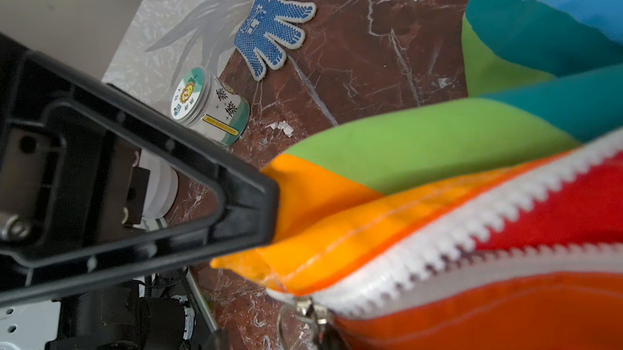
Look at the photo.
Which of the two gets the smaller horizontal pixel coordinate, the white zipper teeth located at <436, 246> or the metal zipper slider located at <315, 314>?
The metal zipper slider
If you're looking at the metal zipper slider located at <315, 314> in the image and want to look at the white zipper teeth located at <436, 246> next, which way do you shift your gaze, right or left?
Right
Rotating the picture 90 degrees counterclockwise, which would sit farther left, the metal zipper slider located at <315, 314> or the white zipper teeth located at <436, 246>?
The white zipper teeth
